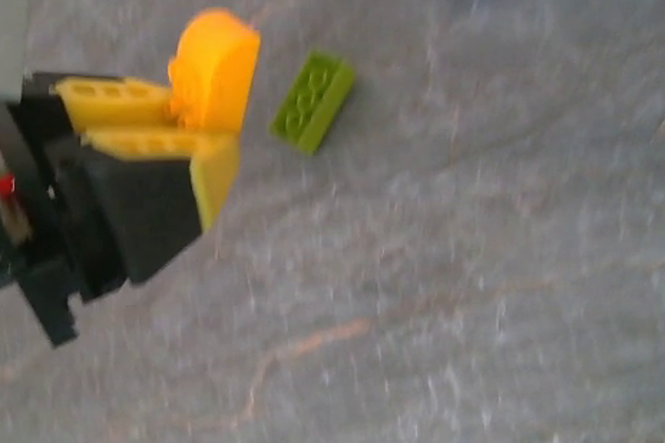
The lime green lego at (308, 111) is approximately 1.4 inches in width.
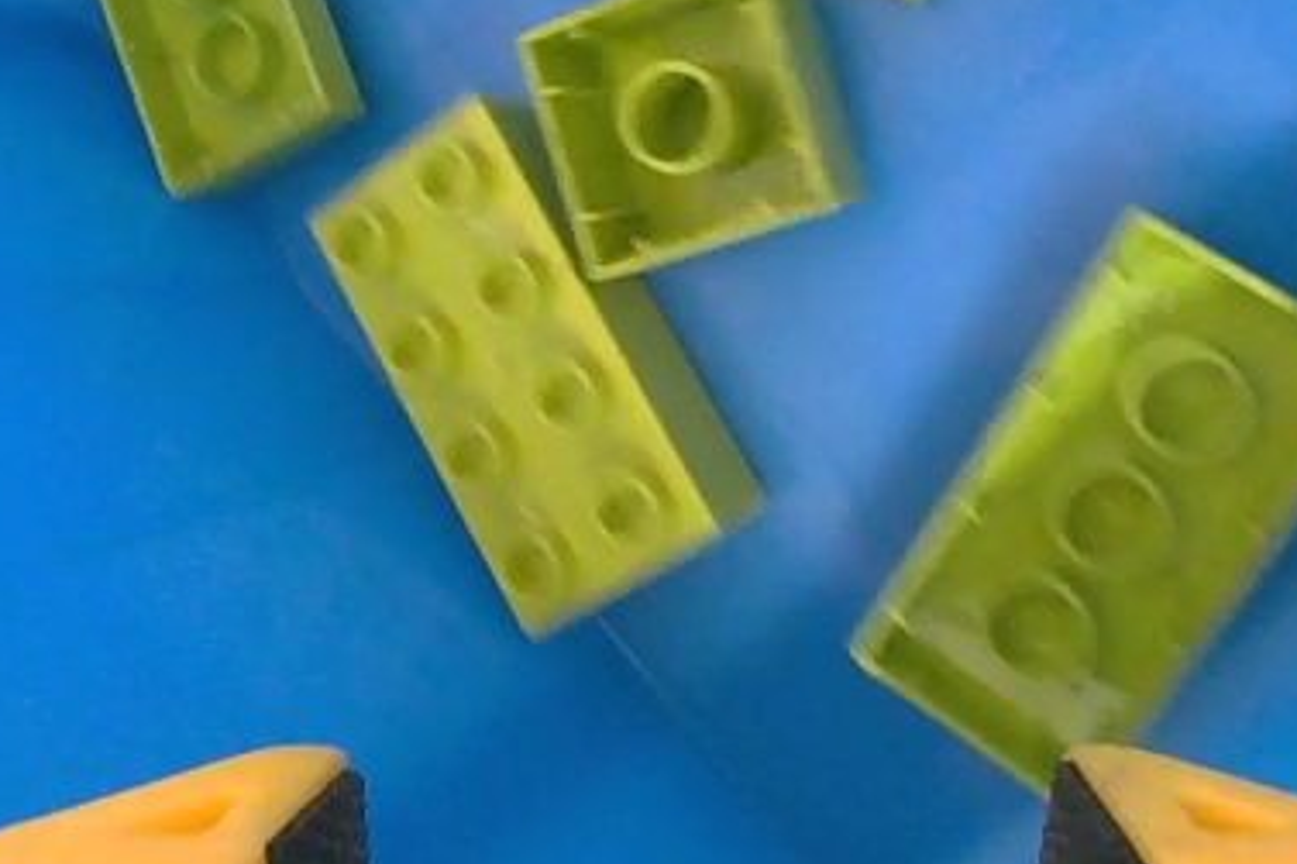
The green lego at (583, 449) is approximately 1.4 inches in width.
